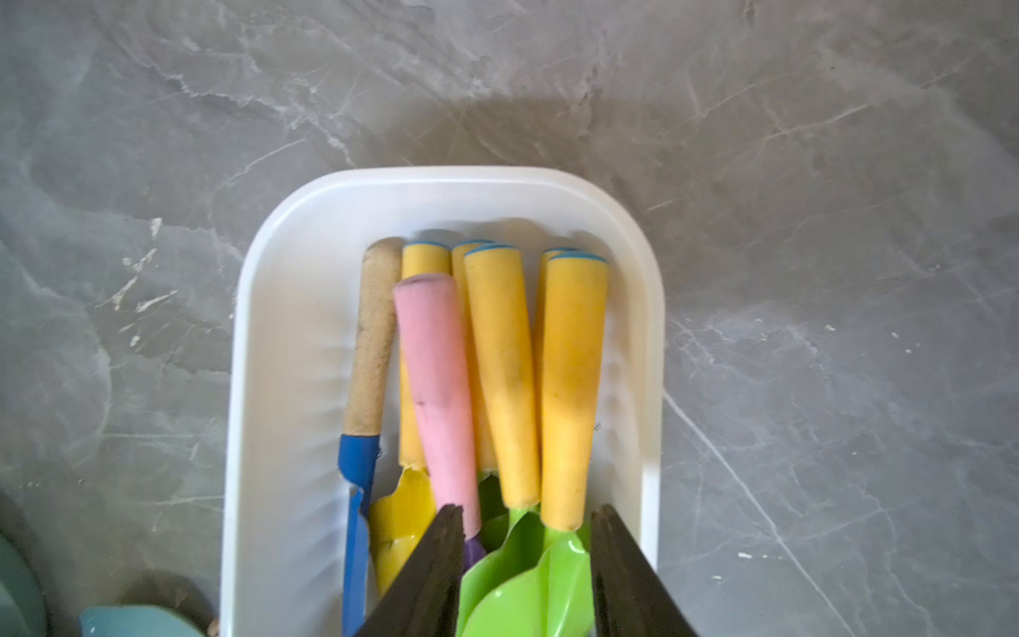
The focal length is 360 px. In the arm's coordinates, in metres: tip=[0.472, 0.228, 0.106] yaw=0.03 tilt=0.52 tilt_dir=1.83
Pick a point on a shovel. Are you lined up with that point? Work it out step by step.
Shovel: at (380, 264)
Going straight down, the gripper lands at: (537, 460)
Error right in the picture ≈ -0.083 m
Error up in the picture ≈ 0.081 m
Picture right, in the arm's axes = (cos(yaw), sin(yaw)) = (cos(0.03), sin(0.03)) = (1.000, 0.030)
Picture up, in the arm's axes = (-sin(yaw), cos(yaw)) = (-0.030, 1.000)
Move = error right × picture right + error up × picture up = -0.083 × (1.000, 0.030) + 0.081 × (-0.030, 1.000) = (-0.085, 0.079) m
Target = tip + move = (0.472, 0.228) + (-0.085, 0.079) = (0.387, 0.307) m
Distance to move = √((-0.085)² + 0.079²) = 0.116 m
Lined up (within 0.02 m)? 0.116 ≥ 0.02, so no
